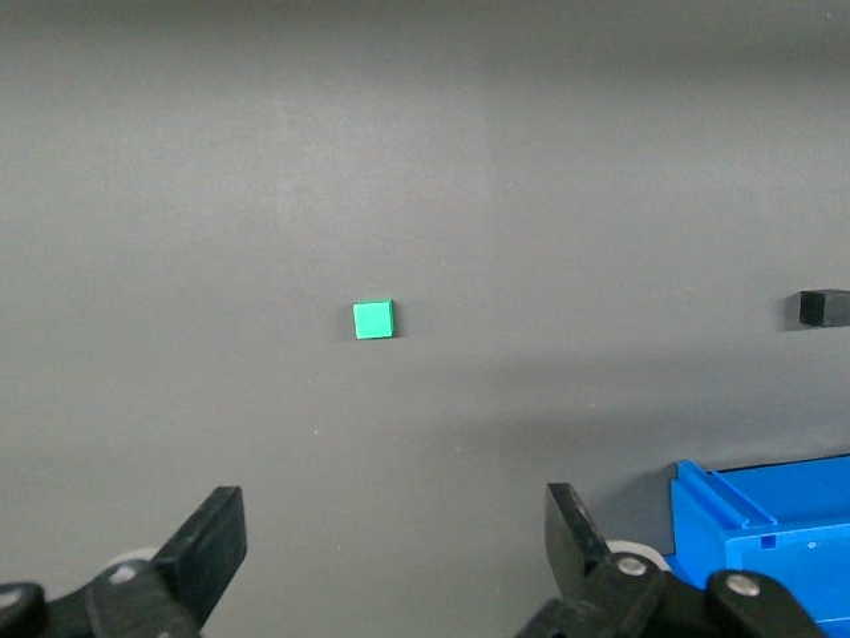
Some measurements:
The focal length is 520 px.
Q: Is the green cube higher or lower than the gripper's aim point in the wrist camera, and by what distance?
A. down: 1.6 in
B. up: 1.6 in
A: B
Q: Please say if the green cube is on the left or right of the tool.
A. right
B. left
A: B
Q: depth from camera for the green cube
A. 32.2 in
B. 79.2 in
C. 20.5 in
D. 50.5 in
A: C
